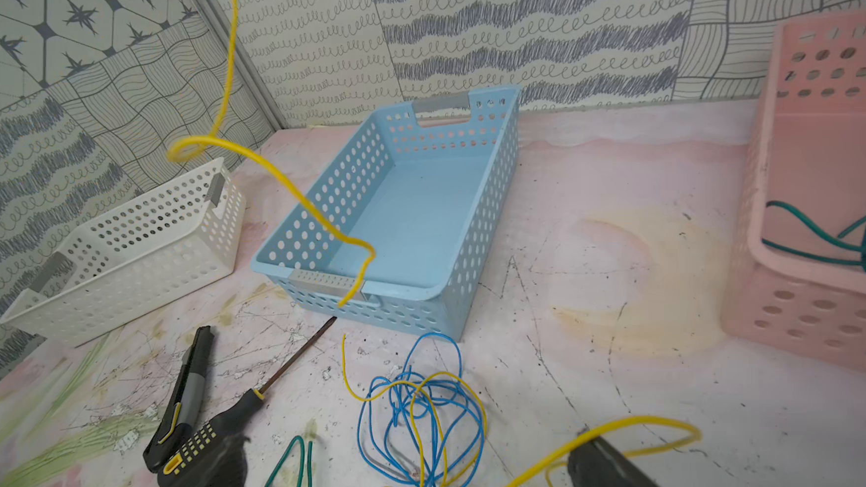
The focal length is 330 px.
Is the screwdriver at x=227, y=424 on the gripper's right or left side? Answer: left
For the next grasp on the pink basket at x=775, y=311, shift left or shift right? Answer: right
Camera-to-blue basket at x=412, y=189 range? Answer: 46.2 centimeters
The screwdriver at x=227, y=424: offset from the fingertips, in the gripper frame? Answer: 15.8 centimeters left; 16.1 centimeters down; 13.8 centimeters forward
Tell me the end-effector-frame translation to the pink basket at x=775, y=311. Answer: 21.5 centimeters right; 2.3 centimeters down; 10.2 centimeters forward
